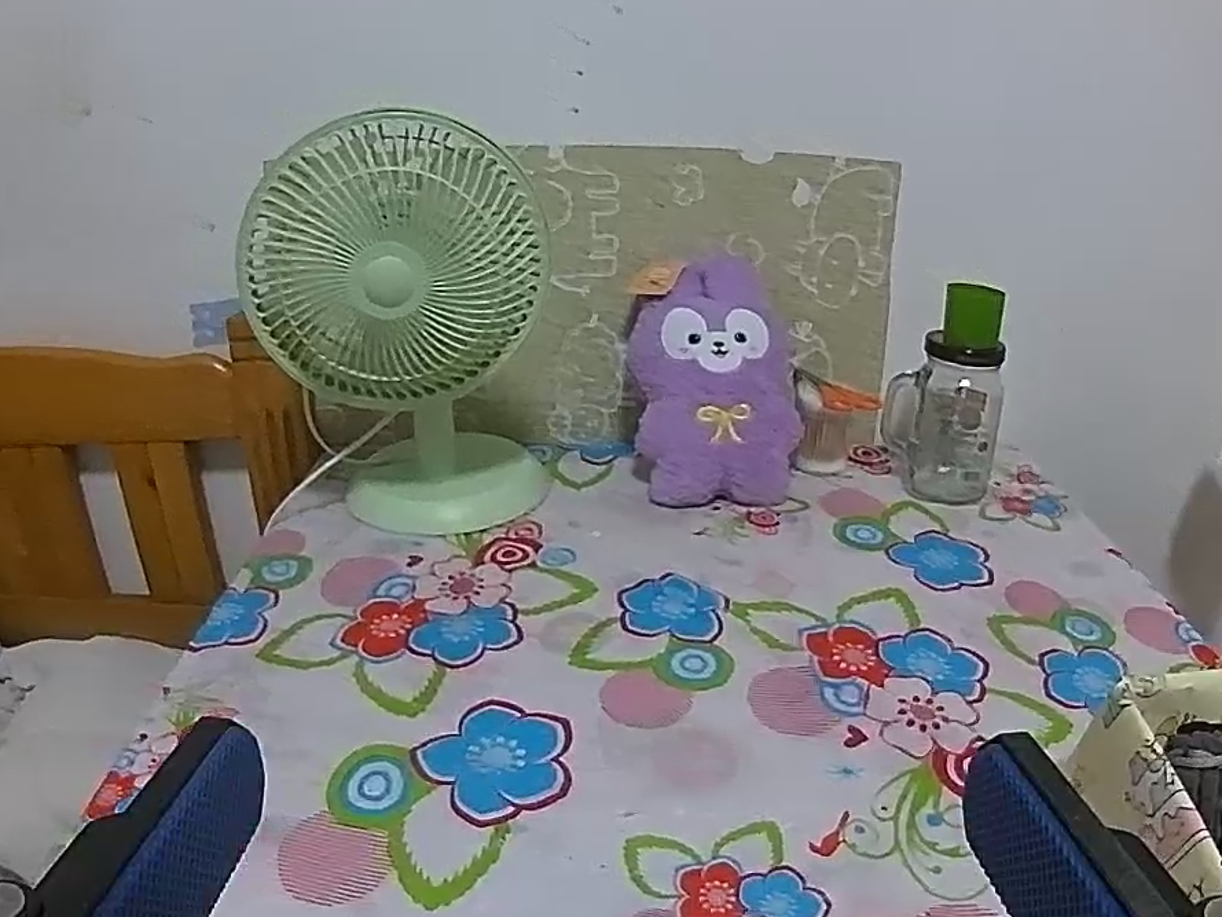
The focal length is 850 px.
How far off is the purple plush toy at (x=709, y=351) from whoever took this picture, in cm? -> 69.4 centimetres.
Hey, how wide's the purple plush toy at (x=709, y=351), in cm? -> 12.6 centimetres.
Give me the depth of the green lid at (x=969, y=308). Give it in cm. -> 64.5 centimetres.
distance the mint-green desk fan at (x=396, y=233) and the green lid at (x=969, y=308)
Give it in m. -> 0.454 metres.
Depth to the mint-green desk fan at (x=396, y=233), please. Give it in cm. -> 51.8 centimetres.
